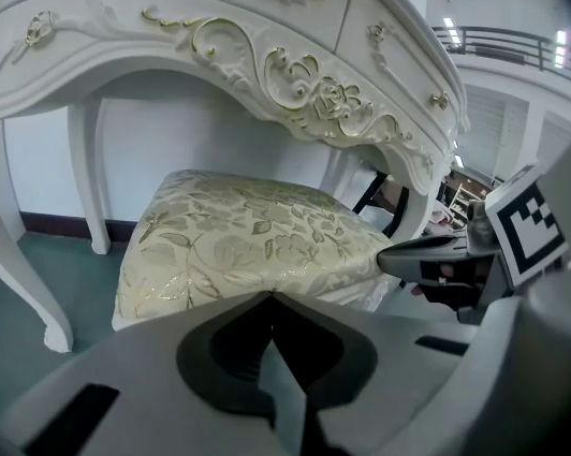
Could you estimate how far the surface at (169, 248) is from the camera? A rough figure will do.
~10cm
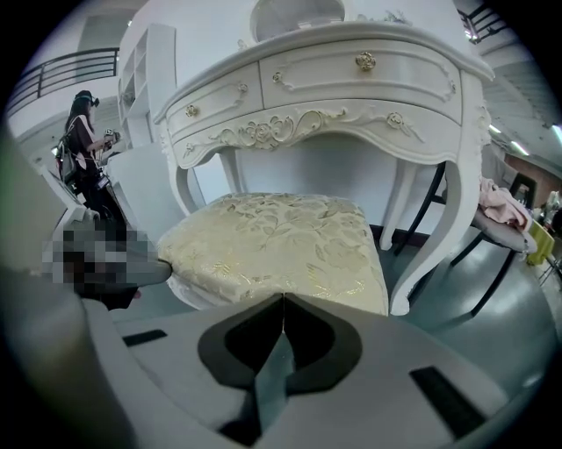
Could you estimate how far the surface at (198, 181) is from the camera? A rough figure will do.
~102cm
